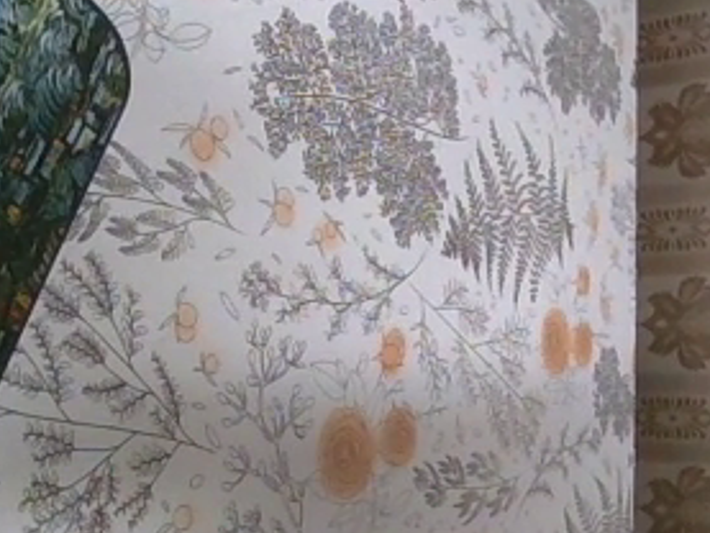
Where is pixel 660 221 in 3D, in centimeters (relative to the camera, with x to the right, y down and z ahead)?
(23.0, -3.2, 76.0)

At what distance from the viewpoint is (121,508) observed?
1.032 ft

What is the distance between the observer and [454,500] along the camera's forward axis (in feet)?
1.594

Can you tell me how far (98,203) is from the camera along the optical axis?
31.8 centimetres

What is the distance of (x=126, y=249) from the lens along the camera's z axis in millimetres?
326

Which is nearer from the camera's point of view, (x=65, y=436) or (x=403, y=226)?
(x=65, y=436)

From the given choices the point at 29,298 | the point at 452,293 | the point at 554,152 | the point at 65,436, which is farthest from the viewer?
the point at 554,152

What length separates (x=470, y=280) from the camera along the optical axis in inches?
20.14

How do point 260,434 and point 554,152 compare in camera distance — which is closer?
point 260,434

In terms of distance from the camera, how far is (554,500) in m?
0.583

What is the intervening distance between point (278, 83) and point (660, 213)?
0.450m

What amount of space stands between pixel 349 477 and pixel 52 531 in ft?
0.500

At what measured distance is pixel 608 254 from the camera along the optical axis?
66.6 centimetres

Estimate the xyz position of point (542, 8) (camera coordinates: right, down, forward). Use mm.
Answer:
(107, -146, 596)

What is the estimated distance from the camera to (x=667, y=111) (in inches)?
30.11

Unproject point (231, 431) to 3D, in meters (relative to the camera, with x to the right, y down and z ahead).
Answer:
(-0.045, 0.060, 0.359)

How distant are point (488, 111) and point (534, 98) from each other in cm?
5.7

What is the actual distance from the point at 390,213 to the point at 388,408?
0.087 metres

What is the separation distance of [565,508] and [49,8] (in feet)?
1.535

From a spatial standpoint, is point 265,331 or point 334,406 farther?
point 334,406

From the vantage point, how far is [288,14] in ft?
1.322

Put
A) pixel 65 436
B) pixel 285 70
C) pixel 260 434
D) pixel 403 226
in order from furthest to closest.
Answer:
pixel 403 226
pixel 285 70
pixel 260 434
pixel 65 436

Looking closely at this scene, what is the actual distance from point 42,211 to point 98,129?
0.081 ft
